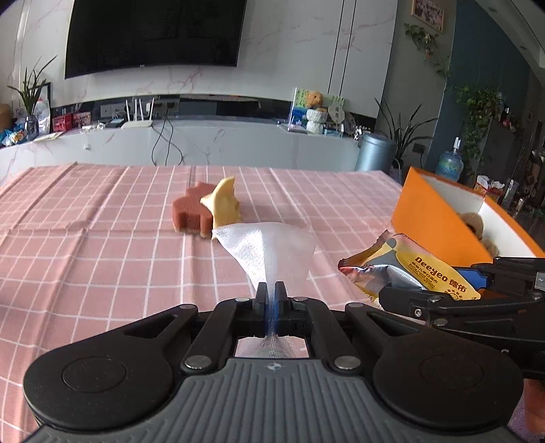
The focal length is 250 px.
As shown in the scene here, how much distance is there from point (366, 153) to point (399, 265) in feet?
5.217

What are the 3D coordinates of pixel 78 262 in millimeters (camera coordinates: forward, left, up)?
(254, 252, -45)

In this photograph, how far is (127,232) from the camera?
0.323 meters

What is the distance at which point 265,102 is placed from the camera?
64.07 inches

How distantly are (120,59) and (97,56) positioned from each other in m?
0.182

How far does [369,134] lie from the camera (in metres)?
1.565

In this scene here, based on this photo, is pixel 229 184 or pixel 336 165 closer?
pixel 229 184

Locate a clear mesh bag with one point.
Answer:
(269, 249)

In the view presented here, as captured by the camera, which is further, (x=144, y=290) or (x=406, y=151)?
(x=406, y=151)

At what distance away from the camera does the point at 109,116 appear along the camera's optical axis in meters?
1.362

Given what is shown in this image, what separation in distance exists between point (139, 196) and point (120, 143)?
1.192m

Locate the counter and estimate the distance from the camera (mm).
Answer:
(102, 239), 302 mm

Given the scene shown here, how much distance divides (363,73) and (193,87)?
1.260m

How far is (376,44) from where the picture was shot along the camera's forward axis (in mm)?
1490

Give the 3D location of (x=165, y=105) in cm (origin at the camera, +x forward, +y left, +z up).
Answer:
(143.5, 72.1, 80.5)

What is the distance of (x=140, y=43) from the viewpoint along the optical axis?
109.7cm

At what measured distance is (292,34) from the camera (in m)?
1.371

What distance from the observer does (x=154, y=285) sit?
10.05 inches

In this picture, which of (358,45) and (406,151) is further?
(406,151)
